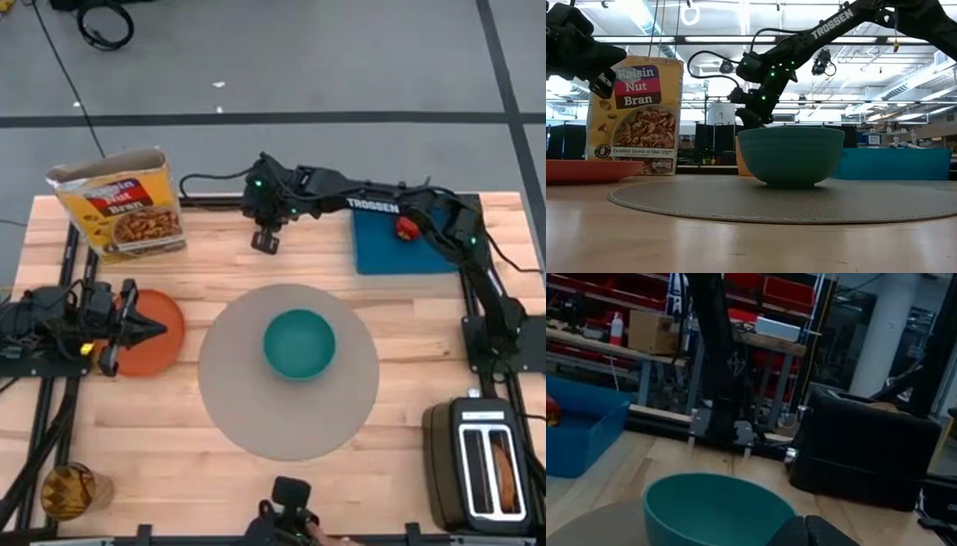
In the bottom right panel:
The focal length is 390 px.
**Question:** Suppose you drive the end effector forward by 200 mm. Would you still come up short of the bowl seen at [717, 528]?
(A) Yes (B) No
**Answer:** (A) Yes

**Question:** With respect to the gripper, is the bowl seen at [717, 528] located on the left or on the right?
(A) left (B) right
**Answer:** (A) left

